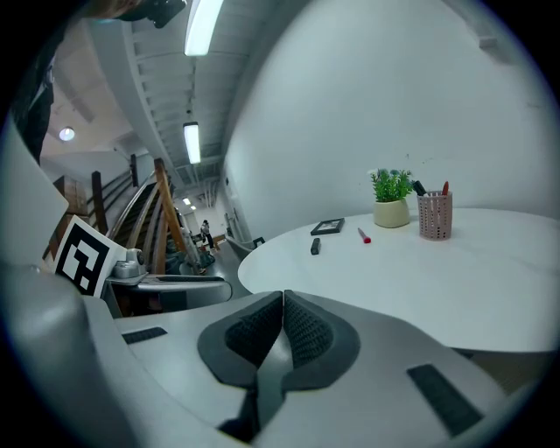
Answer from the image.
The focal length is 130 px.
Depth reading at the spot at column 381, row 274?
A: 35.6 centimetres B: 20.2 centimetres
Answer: B
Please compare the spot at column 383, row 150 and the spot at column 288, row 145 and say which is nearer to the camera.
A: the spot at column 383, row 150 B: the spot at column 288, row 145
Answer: A
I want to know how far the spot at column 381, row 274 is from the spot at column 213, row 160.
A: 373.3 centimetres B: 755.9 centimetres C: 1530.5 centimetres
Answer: A
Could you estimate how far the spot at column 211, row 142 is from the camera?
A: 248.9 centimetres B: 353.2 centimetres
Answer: A
